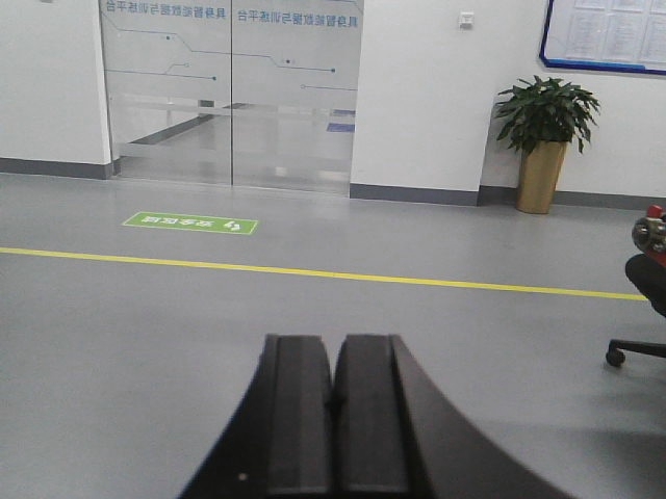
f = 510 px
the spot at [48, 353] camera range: 171 cm
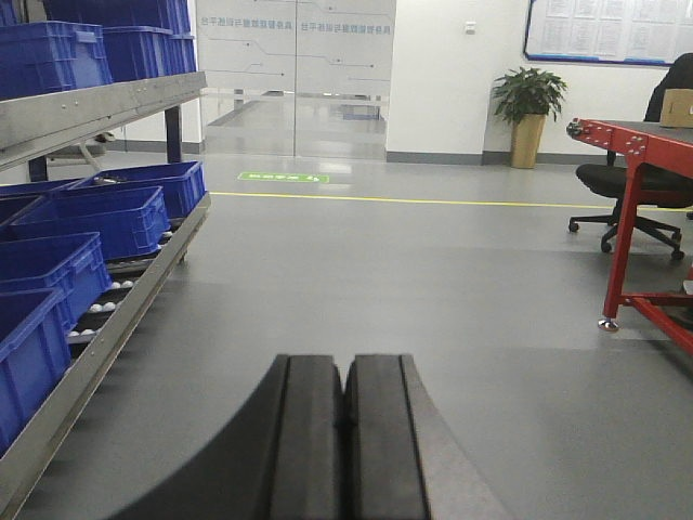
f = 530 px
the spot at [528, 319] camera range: 217 cm
